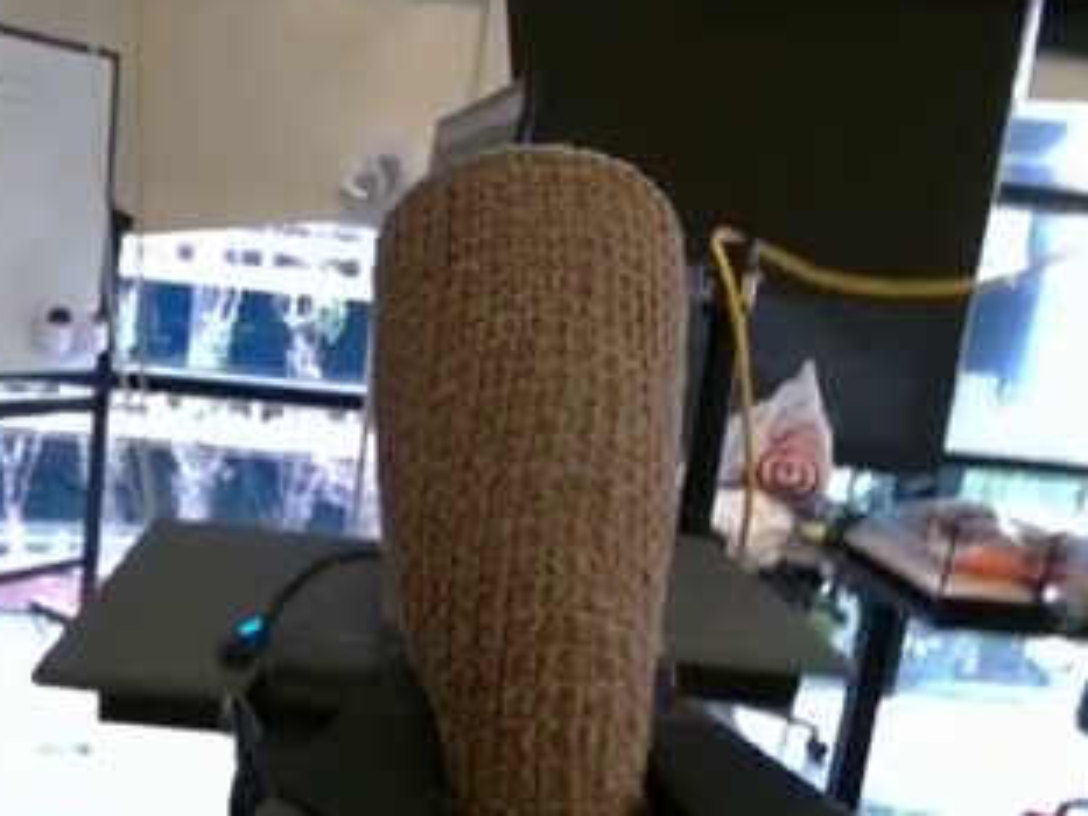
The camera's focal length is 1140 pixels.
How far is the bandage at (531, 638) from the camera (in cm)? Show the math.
Physical size ≈ 2.0 cm
Opposite edges: (405, 638), (660, 640)
Apparent size = sqrt((660 - 405)^2 + (640 - 638)^2) = 255 px
Depth = focal length * physical size / apparent size = 1140 * 2.0 / 255 = 8.9 cm
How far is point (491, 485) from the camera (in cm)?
8.9
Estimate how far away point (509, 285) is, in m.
0.09
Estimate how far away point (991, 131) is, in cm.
335.4
